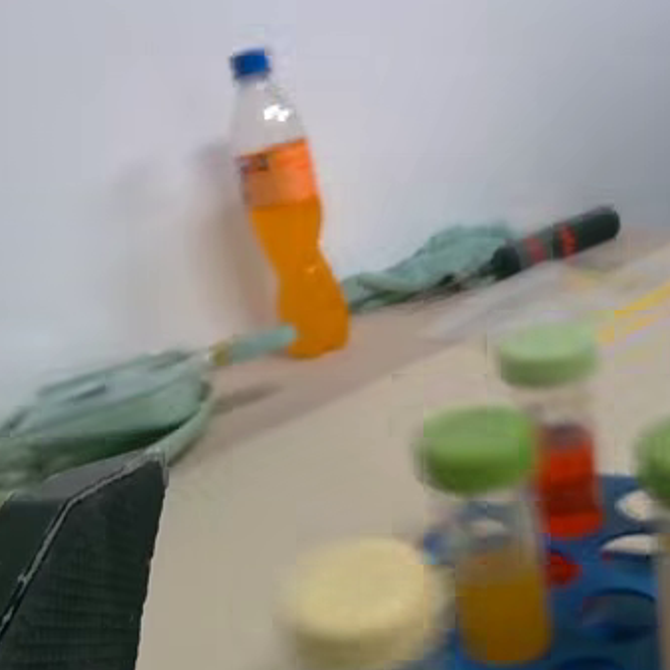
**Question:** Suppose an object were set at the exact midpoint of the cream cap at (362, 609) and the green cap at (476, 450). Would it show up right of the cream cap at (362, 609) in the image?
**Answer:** Yes.

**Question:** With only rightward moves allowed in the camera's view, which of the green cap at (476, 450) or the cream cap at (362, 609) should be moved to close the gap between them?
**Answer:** The cream cap.

